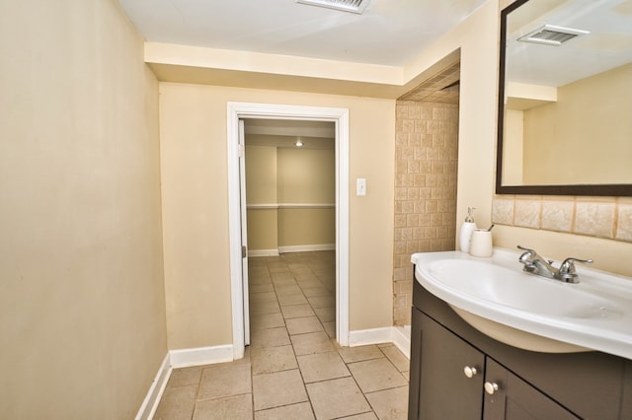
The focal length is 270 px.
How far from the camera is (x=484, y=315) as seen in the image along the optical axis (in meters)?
0.69

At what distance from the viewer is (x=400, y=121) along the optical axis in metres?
2.26

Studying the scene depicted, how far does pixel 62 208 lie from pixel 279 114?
1.49 m

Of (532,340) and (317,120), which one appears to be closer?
(532,340)

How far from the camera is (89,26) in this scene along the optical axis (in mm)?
1038

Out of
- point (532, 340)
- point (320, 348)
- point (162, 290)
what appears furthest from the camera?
point (320, 348)

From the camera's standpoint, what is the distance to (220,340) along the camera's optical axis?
207 cm

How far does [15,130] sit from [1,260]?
34 centimetres

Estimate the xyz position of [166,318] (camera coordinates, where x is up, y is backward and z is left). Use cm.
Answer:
(-80, -196, 110)

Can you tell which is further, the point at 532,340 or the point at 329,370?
the point at 329,370

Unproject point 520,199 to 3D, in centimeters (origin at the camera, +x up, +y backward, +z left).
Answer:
(4, -114, -88)

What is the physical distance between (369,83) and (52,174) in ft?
5.97

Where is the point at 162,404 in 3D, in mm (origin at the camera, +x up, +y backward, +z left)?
(-1206, -1647, 949)

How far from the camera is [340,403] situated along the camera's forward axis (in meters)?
1.64

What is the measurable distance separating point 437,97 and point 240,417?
268 centimetres

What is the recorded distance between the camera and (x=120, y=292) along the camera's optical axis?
1.27 metres

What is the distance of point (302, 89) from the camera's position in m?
2.03

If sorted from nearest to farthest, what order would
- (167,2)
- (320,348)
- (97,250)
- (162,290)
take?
(97,250) → (167,2) → (162,290) → (320,348)

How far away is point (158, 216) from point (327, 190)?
4.29 metres

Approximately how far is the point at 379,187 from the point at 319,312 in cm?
154

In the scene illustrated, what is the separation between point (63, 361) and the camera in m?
0.86

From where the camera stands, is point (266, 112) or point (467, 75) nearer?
point (467, 75)

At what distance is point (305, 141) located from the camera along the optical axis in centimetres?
542
